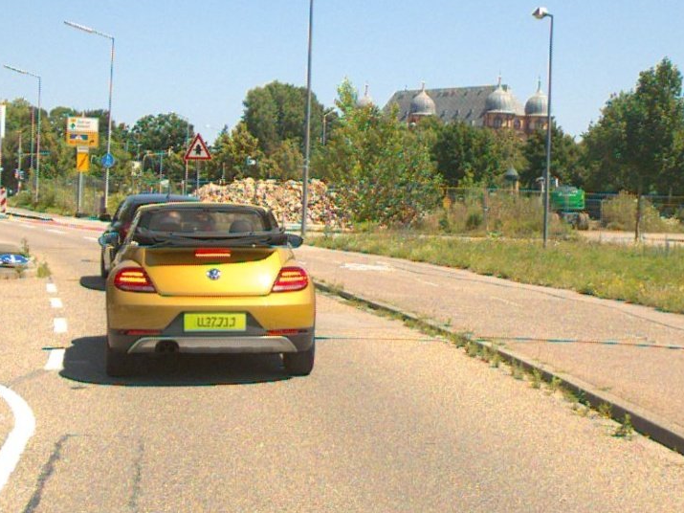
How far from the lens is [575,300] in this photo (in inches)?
918

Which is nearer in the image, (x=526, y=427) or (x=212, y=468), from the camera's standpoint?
(x=212, y=468)

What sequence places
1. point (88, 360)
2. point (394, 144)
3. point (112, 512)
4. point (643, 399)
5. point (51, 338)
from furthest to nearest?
point (394, 144), point (51, 338), point (88, 360), point (643, 399), point (112, 512)

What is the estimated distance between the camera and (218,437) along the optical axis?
33.0ft

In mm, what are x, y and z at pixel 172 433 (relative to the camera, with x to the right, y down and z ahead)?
(-1132, 1118, 10326)

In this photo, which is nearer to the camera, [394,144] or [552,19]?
[552,19]

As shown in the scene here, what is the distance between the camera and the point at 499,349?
15.2m

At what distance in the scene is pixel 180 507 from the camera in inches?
310

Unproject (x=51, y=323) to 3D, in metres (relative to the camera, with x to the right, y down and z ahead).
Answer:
(-3.36, 0.74, 17.82)

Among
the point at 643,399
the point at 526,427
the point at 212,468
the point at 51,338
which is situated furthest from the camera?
the point at 51,338

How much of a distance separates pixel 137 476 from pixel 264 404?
3.16 m

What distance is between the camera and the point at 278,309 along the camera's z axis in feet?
40.3

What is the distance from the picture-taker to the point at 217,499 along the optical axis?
8146mm

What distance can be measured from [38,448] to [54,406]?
1875 millimetres

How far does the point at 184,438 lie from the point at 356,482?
207 cm

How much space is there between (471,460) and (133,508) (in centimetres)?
231

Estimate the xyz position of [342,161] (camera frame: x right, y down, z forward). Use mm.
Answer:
(52, -4055, 69139)

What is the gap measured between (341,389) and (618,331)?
628 centimetres

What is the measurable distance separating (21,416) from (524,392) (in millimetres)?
4044

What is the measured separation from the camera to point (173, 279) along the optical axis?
12.3 meters

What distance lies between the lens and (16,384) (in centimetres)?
1272

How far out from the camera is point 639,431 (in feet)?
34.2

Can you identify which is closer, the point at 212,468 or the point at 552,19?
the point at 212,468
